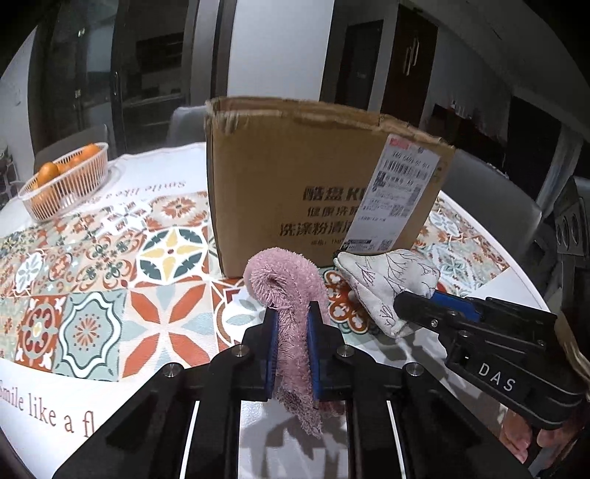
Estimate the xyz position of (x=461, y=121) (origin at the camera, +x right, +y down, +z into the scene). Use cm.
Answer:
(239.1, -182.8, 214.9)

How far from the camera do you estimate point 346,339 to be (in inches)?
7.10

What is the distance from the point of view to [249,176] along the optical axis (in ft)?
0.480

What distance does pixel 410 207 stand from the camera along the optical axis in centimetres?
21.1

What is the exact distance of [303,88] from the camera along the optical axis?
1.154 m

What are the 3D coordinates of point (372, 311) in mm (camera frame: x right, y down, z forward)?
(59, 45, 156)

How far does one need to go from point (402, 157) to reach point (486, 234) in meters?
0.391

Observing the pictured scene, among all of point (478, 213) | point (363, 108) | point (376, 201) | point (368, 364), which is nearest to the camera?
point (368, 364)

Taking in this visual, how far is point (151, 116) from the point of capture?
2289mm

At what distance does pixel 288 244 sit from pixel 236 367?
0.139 metres

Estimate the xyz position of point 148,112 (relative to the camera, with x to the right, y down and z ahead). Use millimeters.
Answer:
(-2000, -1909, 2234)

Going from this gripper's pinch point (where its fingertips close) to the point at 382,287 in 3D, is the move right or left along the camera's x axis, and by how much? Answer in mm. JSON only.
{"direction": "right", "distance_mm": 65}

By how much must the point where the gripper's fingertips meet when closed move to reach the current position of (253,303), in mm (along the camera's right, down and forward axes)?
(-35, 13, 69)

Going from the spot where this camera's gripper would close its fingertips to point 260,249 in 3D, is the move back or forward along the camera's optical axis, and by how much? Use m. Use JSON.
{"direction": "forward", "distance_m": 0.064}

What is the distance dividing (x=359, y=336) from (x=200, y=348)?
134 millimetres

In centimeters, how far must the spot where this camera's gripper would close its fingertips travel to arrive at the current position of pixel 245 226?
7.8

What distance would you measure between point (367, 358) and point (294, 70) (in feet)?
4.926

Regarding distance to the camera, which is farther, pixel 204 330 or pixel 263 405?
pixel 204 330

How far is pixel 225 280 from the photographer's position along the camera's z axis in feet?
0.702

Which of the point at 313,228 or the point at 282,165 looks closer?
the point at 282,165

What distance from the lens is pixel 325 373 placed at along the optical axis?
0.069m

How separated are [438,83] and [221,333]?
3.404 m

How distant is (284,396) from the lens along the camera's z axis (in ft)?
0.291

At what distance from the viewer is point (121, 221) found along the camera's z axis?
263 millimetres

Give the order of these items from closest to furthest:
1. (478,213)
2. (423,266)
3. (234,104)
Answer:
(423,266) → (234,104) → (478,213)

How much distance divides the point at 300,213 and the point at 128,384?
20.0 centimetres
